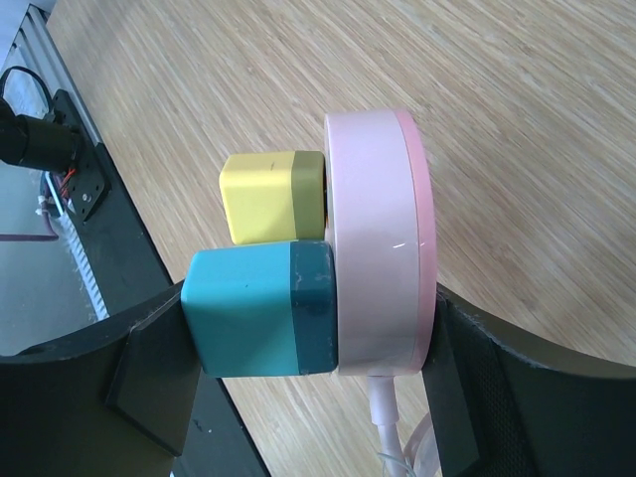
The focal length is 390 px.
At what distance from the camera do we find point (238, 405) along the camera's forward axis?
342 millimetres

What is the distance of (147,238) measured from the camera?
16.63 inches

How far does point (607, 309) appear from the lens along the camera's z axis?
0.206 metres

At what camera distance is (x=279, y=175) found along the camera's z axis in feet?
0.530

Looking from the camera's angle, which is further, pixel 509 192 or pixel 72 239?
pixel 72 239

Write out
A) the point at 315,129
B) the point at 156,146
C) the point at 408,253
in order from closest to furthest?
the point at 408,253 < the point at 315,129 < the point at 156,146

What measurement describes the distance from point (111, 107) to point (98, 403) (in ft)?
1.629

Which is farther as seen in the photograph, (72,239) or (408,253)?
(72,239)

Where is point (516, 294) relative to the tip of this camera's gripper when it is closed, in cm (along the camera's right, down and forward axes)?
(12.0, 1.6, 8.0)

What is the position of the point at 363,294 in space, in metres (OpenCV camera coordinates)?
(0.012, 0.016, 0.107)

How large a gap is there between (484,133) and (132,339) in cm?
23.2

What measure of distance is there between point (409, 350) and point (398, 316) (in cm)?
1.4

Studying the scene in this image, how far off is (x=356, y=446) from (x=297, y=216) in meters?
0.199

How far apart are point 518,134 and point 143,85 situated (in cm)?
40.1

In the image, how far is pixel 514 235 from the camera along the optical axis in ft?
0.761

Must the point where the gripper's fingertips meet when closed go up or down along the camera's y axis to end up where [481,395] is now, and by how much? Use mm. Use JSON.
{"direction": "down", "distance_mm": 19}

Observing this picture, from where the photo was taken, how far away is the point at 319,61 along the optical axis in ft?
1.033

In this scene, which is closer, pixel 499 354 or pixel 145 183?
pixel 499 354

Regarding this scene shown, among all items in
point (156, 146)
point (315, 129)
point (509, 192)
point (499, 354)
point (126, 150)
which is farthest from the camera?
point (126, 150)

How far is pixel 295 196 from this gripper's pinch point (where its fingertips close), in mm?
39

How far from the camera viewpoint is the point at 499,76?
9.48 inches

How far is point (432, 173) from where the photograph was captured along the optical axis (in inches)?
10.24

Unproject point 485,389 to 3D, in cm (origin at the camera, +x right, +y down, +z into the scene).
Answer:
(3.8, 3.4, 8.8)

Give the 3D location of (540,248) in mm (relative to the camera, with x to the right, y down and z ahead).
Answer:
(128, 6, 224)

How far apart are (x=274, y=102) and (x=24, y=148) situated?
12.26 inches

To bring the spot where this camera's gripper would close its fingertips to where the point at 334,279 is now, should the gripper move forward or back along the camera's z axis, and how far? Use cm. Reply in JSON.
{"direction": "back", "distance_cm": 3.8}

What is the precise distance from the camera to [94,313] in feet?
1.528
